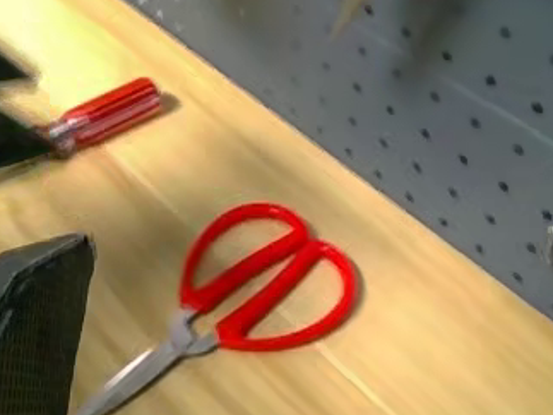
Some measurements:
Input: whether point (439,117) is farther from the viewer than point (172,155)
Output: no
Input: whether point (221,11) is farther from the viewer than point (194,395)
Output: yes
Input: Now find how far point (149,280) is from point (430,30). I need it in millimetres. Number only.
Output: 193
